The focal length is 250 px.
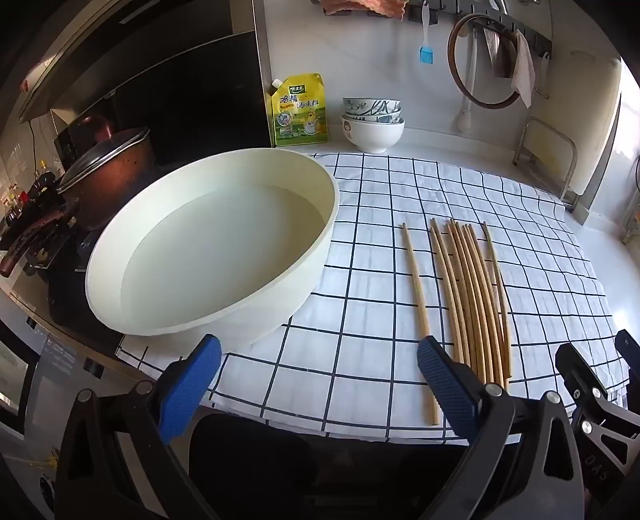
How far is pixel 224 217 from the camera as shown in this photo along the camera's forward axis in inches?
11.65

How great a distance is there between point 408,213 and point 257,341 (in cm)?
25.7

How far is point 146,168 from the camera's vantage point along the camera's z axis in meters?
0.29

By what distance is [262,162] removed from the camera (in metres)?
0.32

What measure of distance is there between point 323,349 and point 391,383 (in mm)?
65

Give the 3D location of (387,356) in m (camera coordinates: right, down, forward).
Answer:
(0.058, 0.075, 0.193)

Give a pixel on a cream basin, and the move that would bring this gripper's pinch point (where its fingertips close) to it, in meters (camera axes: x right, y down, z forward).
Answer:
(208, 248), offset (-0.127, -0.057, 0.129)

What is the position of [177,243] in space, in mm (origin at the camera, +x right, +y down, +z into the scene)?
(-180, -32, 272)

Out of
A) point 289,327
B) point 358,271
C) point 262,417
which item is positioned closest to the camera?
point 262,417

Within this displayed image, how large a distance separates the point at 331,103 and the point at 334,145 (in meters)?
0.11

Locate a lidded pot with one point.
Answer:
[108, 168]

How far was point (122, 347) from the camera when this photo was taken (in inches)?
7.62

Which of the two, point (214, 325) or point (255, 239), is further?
point (255, 239)

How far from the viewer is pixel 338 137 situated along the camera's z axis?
53.2cm

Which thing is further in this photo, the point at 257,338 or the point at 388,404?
the point at 257,338

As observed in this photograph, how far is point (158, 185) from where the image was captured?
28.7cm

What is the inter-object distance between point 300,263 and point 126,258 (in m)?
0.26

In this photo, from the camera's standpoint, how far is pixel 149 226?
295mm

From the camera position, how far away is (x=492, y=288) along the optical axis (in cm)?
22.7
